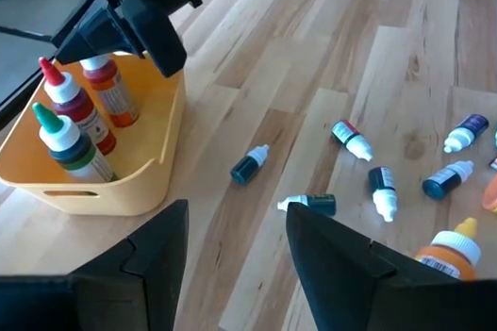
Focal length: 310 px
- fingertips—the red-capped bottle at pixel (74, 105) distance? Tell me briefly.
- Approximately 24.5cm.
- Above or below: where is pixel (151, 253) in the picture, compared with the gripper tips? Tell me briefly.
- Pixel (151, 253) appears below the gripper tips in the picture.
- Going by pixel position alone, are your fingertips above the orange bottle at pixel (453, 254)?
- Yes.
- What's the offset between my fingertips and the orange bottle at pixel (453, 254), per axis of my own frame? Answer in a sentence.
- Move the gripper 15.6cm to the right, 7.5cm down and 8.1cm forward.
